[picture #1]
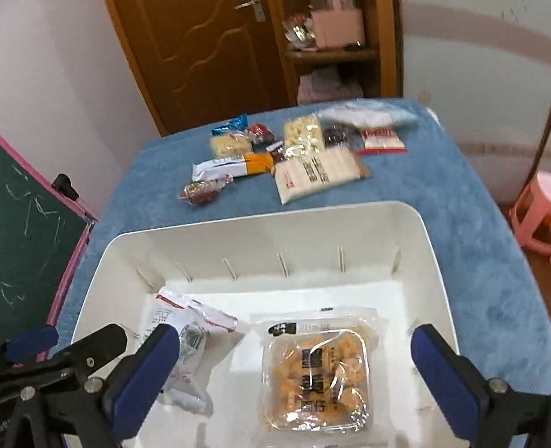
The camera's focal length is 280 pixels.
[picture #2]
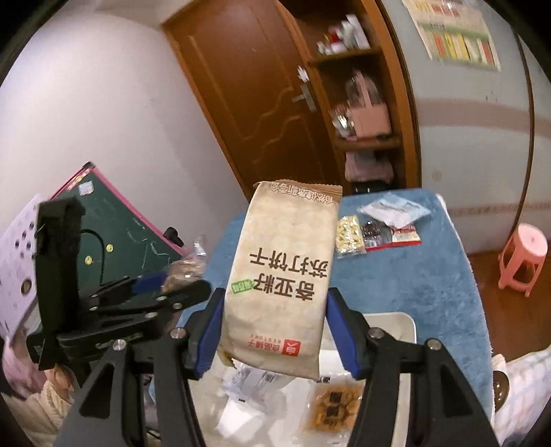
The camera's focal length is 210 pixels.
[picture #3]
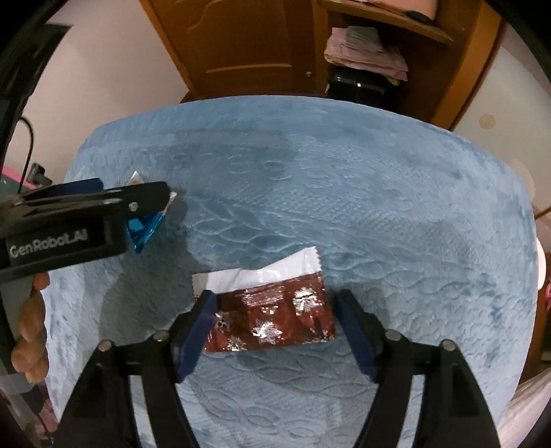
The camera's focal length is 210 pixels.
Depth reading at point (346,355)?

10.8 centimetres.

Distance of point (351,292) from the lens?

10.8 centimetres.

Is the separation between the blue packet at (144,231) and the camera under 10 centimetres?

No.

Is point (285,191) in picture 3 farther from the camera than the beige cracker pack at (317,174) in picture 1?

No.

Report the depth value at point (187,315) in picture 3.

8.8 centimetres.

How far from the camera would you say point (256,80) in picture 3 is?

98.1 centimetres.

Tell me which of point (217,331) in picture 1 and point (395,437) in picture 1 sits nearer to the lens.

Point (395,437) in picture 1.

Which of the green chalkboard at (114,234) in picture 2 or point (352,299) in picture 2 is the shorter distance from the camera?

Point (352,299) in picture 2.

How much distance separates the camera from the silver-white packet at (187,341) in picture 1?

22.3 centimetres.

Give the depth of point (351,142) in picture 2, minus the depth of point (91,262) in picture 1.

45.3 centimetres.

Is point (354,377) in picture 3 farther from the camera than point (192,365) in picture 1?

No.

